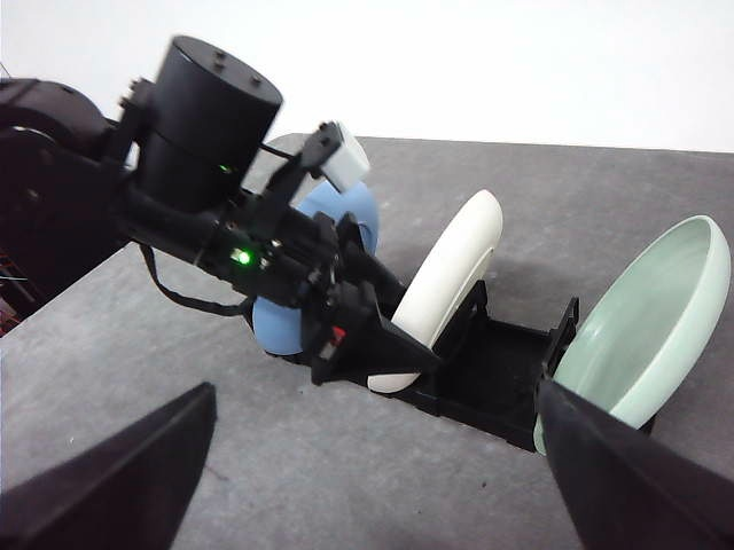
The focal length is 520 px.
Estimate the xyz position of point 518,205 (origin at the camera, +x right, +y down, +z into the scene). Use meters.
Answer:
(0.189, -0.090, 0.689)

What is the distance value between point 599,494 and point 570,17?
699 millimetres

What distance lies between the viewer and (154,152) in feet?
0.966

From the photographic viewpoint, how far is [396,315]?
37.5 cm

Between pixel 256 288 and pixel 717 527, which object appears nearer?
pixel 717 527

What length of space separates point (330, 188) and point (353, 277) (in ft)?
0.321

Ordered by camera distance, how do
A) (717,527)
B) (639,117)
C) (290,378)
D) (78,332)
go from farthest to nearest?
1. (78,332)
2. (639,117)
3. (290,378)
4. (717,527)

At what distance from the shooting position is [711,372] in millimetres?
436

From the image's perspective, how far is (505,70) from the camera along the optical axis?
2.474 feet

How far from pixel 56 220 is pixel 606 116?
26.37 inches

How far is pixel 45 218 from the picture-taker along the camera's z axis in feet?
1.023

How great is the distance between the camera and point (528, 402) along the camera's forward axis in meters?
0.449

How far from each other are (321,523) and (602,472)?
0.383m

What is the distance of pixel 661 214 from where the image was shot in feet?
1.959

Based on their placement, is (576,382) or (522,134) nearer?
(576,382)

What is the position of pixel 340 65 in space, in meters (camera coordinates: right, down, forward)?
(-0.066, -0.371, 0.928)

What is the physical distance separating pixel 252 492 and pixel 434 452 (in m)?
0.166

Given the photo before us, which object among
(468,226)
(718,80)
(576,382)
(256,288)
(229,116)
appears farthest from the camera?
(718,80)

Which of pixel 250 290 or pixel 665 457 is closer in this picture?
pixel 665 457

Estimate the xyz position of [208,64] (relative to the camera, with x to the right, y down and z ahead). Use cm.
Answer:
(-8.8, -10.9, 27.1)

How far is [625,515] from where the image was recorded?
87mm

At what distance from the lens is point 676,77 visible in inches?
24.78

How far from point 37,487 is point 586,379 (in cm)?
42.4
